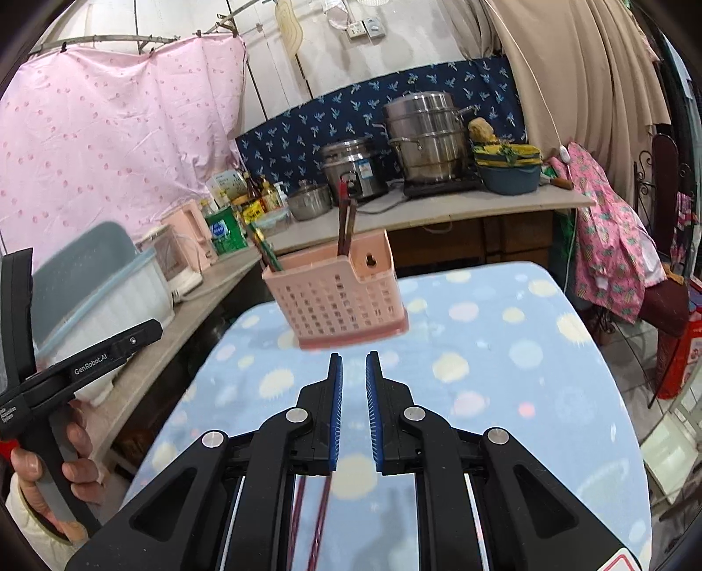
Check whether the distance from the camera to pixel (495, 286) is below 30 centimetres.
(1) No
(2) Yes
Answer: 1
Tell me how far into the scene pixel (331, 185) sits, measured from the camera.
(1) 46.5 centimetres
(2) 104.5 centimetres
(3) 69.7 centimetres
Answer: 2
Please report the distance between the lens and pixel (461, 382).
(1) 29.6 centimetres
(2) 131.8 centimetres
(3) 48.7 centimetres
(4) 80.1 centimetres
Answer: 1
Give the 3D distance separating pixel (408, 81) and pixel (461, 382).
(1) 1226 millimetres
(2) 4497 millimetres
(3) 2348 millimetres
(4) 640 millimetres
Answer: 1
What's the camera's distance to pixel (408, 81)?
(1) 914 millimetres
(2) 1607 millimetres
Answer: 1
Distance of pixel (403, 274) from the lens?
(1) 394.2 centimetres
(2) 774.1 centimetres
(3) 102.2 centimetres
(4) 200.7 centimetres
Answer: 3
